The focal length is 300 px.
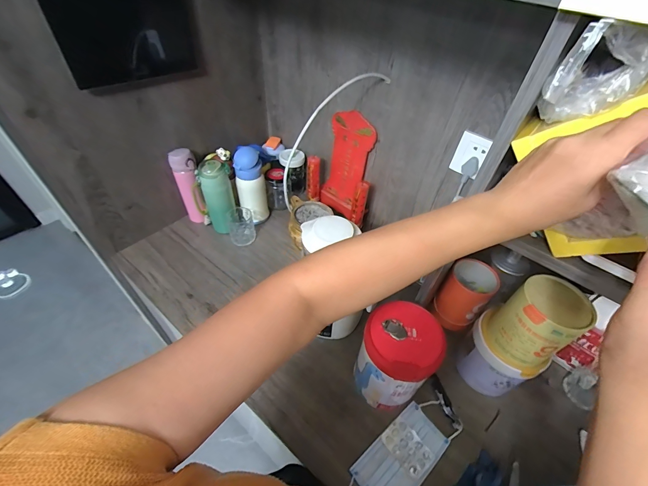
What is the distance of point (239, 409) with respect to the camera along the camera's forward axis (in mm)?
1278

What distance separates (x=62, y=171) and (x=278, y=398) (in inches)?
25.38

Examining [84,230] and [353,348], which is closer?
[353,348]

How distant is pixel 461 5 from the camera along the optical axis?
0.492 metres

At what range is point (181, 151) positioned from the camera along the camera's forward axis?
0.776 m

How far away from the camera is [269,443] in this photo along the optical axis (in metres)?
1.281

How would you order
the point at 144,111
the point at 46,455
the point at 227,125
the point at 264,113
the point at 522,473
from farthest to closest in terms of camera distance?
the point at 264,113, the point at 227,125, the point at 144,111, the point at 522,473, the point at 46,455

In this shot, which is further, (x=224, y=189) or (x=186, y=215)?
(x=186, y=215)

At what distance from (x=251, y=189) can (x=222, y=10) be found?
40.4 centimetres

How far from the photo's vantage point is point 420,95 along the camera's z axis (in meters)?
0.625

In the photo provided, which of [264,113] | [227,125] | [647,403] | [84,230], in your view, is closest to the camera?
[647,403]

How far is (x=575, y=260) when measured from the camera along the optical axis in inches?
13.20

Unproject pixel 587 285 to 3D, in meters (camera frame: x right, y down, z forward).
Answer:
(0.299, 0.048, 0.331)

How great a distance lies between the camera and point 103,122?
0.637m

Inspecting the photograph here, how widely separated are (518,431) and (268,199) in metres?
0.820

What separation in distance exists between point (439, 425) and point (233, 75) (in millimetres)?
952

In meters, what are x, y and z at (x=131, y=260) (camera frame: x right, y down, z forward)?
(-0.510, 0.048, 0.809)

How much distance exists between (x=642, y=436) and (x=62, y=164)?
3.028 ft

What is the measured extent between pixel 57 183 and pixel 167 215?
0.890 feet

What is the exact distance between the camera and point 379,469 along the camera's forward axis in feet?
1.657

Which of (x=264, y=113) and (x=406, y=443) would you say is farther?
(x=264, y=113)

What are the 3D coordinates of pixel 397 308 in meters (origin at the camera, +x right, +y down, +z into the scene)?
(0.124, 0.111, 0.500)

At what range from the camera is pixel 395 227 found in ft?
0.936
